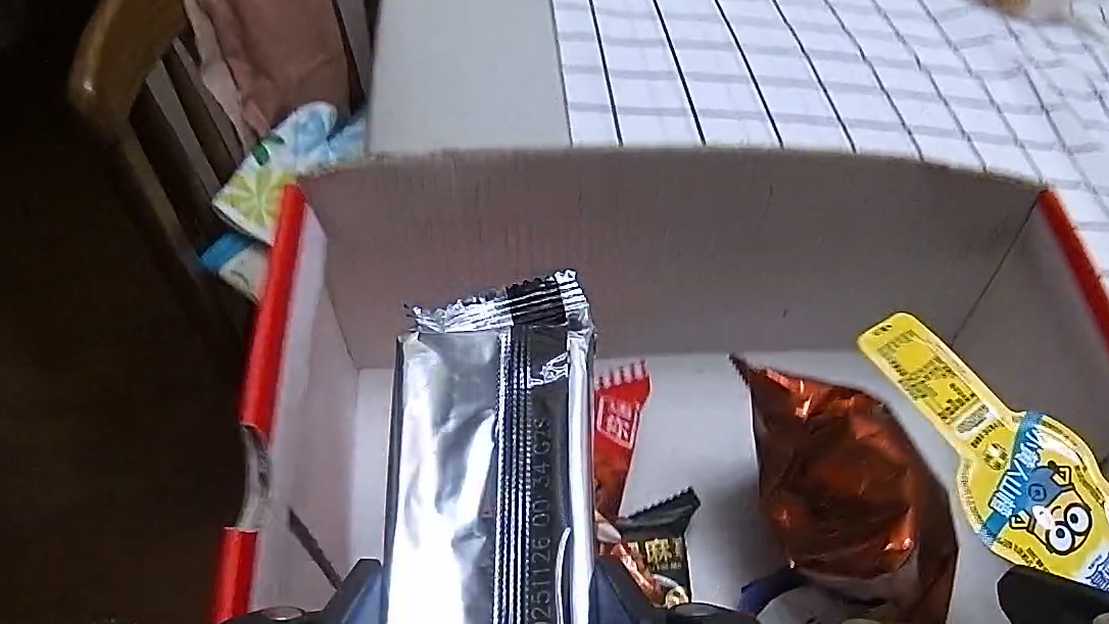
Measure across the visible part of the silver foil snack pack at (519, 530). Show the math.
Actual span ≈ 3.9 cm
Edge pixels: (384, 533), (594, 529)
Apparent span = √((594 - 384)² + (533 - 529)²) = 210 px
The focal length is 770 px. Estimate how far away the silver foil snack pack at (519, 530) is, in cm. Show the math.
Depth = focal length · actual span / apparent span = 770 · 3.9 / 210 = 14.3 cm
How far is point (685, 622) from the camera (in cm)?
10.6
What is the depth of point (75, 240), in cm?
143.3
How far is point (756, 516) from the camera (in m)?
0.276
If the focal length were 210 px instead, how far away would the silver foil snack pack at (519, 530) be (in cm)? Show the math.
Depth = focal length · actual span / apparent span = 210 · 3.9 / 210 = 3.9 cm
